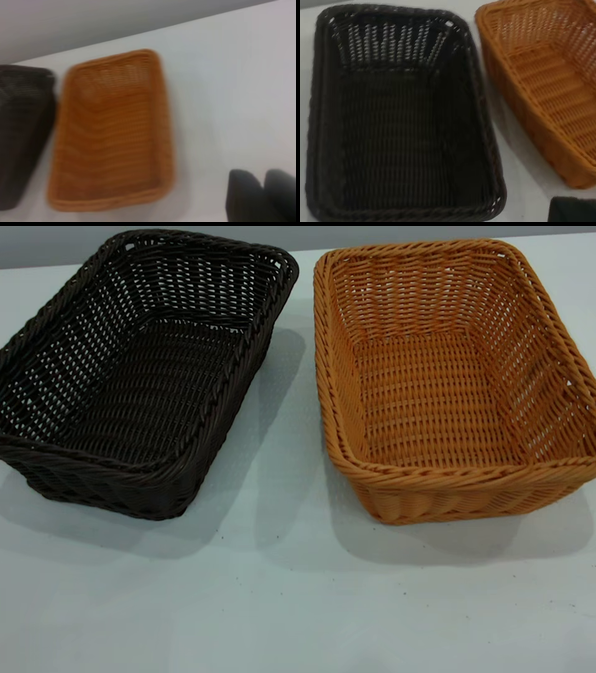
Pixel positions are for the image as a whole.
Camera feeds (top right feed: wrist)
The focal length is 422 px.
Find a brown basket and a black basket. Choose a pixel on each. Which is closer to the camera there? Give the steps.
Brown basket: pixel (563, 80), depth ≈ 65.7 cm
Black basket: pixel (400, 118), depth ≈ 58.0 cm
Compare the depths: 58.0 < 65.7
Closer to the camera: black basket
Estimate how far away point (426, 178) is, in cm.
53.2
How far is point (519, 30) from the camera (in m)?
0.659
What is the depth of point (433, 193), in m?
0.521
